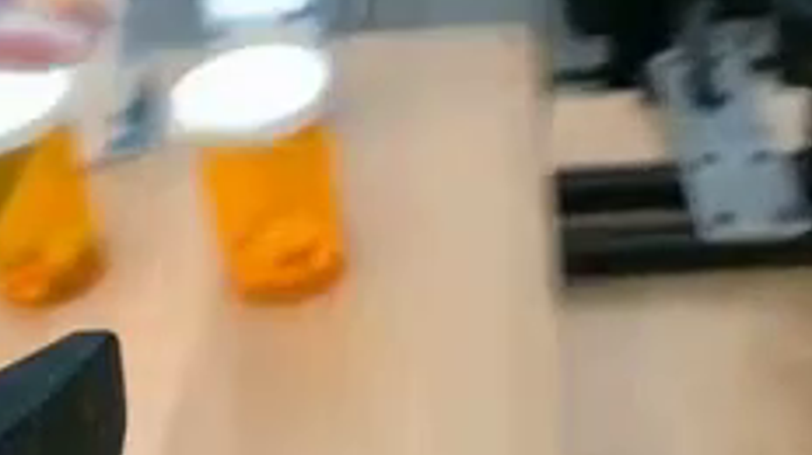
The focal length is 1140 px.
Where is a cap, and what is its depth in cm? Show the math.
Position in the image: (250, 96)
Edge pixels: (173, 92), (327, 92)
Size in pixels = 327 - 173 = 154 px
Real size ≈ 4.5 cm
Depth = focal length * real size / size in pixels = 1140 * 4.5 / 154 = 33.3 cm
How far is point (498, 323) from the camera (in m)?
0.328
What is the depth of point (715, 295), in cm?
55.0
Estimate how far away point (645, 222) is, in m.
0.578
